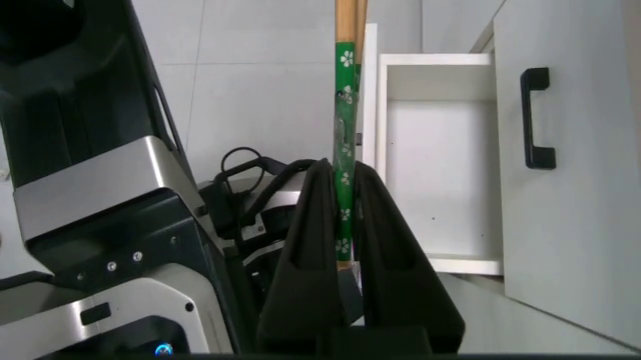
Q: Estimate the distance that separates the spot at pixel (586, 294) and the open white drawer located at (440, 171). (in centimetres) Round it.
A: It comes to 31 centimetres.
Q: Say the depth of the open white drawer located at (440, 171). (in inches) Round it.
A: That's 22 inches.
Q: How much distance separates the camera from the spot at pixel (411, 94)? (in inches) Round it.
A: It's 22 inches away.
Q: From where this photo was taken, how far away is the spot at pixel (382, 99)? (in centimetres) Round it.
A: Estimated at 47 centimetres.
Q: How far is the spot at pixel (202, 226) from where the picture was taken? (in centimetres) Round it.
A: Depth: 30 centimetres.
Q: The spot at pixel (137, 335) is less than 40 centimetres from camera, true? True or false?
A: True.
